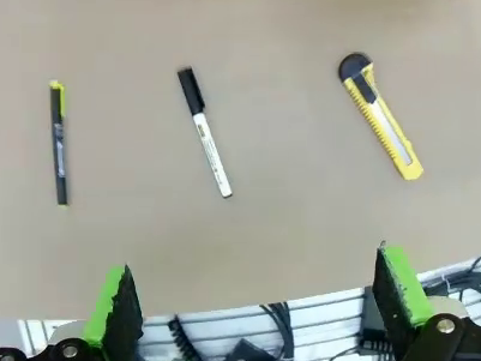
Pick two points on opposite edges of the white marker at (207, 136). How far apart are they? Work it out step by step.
Actual size ≈ 13.4 cm
Opposite edges: (184, 68), (227, 195)
Size in pixels = √((227 − 184)² + (195 − 68)²) = 134 px
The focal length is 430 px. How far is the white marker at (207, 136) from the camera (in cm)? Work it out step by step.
Depth = focal length × actual size ÷ size in pixels = 430 × 13.4 ÷ 134 = 43.0 cm
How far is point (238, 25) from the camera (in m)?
0.44
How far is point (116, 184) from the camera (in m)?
0.44
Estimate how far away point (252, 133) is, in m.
0.44
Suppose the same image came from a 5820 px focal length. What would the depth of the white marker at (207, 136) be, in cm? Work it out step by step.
Depth = focal length × actual size ÷ size in pixels = 5820 × 13.4 ÷ 134 = 582.0 cm
